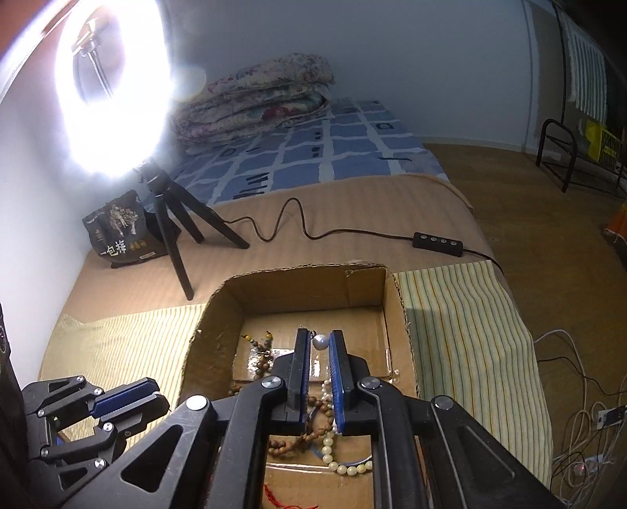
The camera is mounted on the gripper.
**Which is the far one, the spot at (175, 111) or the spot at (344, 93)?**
The spot at (344, 93).

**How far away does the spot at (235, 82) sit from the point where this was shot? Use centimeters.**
70.0 centimetres.

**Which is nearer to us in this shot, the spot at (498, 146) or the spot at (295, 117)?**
The spot at (295, 117).

